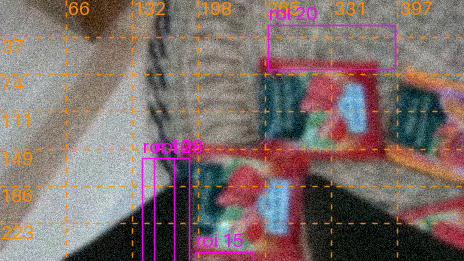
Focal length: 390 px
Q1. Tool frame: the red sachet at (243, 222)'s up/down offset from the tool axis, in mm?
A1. 65mm down

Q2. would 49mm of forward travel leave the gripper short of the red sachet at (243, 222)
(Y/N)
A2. Y

